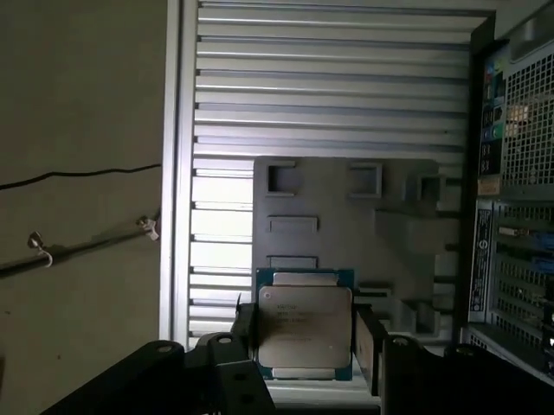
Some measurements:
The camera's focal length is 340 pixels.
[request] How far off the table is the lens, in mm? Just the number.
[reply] 410
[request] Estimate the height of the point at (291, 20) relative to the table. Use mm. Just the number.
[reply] 0
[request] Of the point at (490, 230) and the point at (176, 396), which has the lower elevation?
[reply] point at (490, 230)
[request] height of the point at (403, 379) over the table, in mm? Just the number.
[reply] 316
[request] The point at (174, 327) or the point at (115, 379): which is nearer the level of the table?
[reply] point at (174, 327)
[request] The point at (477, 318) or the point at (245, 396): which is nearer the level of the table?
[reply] point at (477, 318)
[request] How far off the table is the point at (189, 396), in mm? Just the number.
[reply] 306
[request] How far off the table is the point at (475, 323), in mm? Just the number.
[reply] 20
